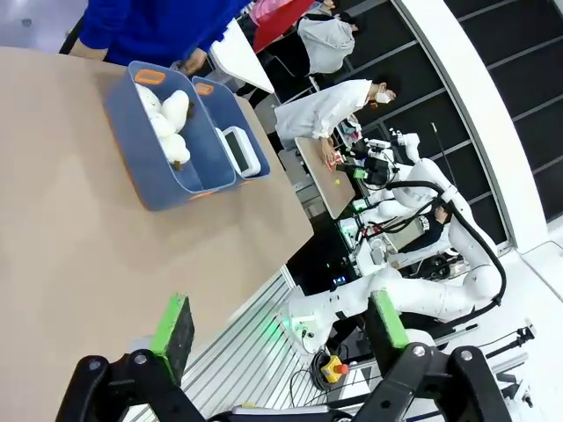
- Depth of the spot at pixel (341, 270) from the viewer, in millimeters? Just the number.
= 2874
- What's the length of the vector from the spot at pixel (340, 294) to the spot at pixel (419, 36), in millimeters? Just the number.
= 3829
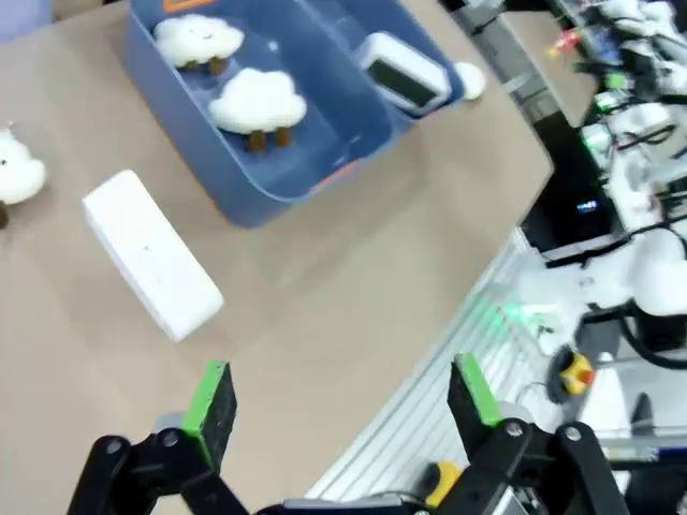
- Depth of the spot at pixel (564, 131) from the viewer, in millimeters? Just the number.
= 1596
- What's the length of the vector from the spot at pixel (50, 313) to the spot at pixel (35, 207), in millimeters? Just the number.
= 99
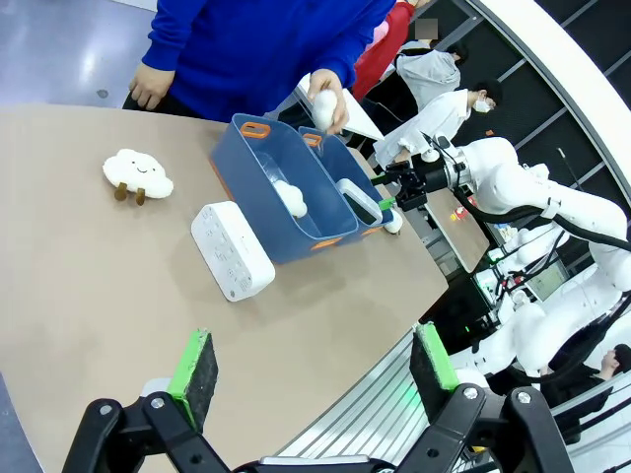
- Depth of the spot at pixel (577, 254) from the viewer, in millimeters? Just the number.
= 3458
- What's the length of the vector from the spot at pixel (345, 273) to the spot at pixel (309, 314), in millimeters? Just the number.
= 182
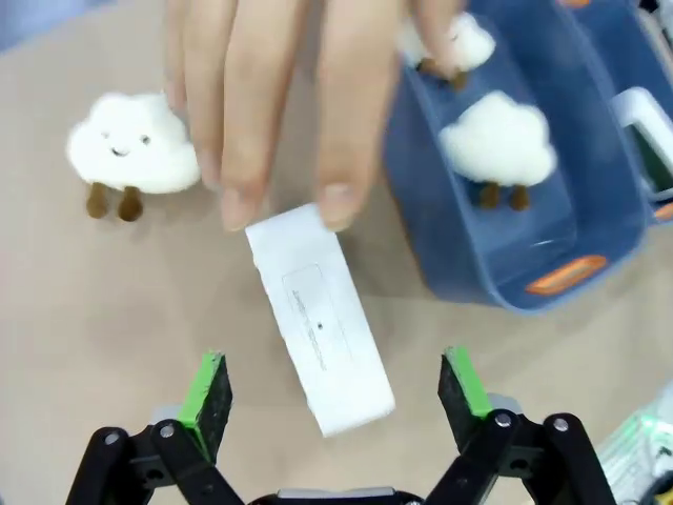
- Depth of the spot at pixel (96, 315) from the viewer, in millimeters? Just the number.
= 242
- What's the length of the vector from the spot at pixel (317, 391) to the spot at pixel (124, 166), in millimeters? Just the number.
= 187
